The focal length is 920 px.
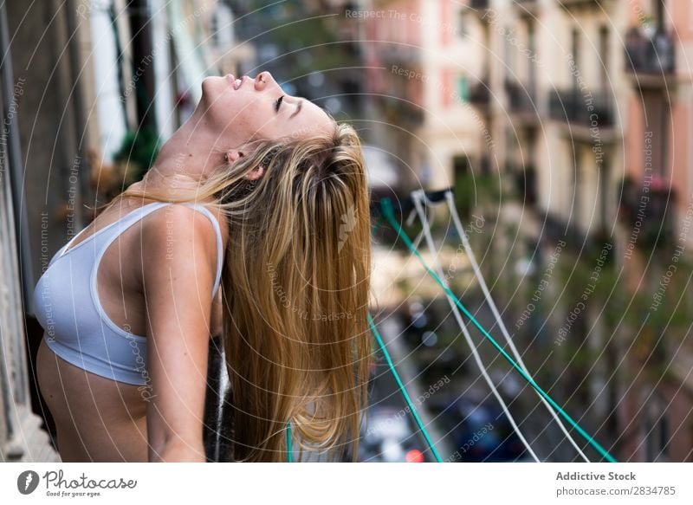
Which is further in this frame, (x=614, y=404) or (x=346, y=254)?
(x=614, y=404)

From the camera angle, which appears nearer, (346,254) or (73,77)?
(346,254)

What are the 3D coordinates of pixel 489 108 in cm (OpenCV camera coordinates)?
(209, -210, 1347)

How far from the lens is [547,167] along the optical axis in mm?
12648

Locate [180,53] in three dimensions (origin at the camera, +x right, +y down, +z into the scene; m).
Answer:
(-1.00, -1.21, 5.59)

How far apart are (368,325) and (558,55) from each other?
1040 centimetres

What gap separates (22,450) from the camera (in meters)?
1.99

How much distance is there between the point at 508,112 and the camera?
12.5 metres

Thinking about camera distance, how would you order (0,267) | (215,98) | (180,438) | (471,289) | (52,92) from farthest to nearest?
(471,289), (52,92), (0,267), (215,98), (180,438)

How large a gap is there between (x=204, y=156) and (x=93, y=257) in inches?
8.4

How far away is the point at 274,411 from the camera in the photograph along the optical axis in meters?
1.36

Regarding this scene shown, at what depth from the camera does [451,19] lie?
13180 millimetres

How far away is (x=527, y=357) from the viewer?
34.9 feet

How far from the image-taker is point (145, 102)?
4.70 m

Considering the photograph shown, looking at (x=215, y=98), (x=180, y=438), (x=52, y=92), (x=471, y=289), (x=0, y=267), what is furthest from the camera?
(x=471, y=289)

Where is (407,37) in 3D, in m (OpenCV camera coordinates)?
(0.99, -3.47, 14.95)

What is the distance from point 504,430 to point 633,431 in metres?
1.31

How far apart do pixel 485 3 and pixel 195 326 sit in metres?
10.8

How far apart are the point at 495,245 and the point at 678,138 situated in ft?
9.59

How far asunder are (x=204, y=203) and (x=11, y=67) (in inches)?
90.2

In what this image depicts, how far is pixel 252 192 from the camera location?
125 centimetres

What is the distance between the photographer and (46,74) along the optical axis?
3717 millimetres

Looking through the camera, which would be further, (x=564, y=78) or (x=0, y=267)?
(x=564, y=78)
